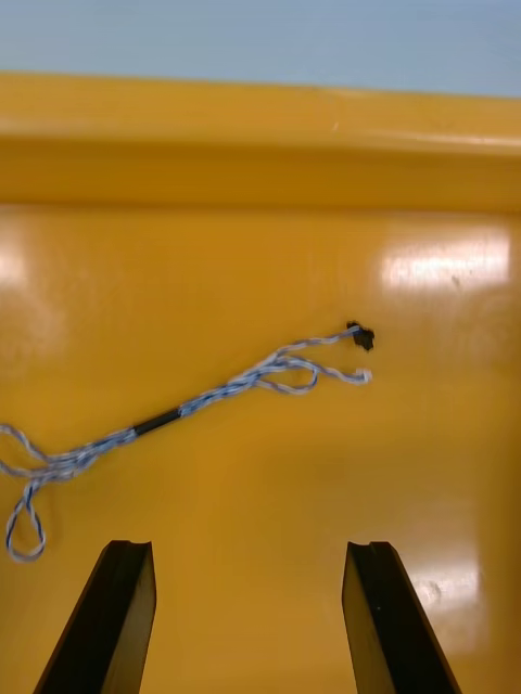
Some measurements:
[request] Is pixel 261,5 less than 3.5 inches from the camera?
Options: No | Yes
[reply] No
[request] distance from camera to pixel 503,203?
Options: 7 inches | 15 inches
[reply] 7 inches
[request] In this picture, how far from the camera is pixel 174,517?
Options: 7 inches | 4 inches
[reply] 7 inches
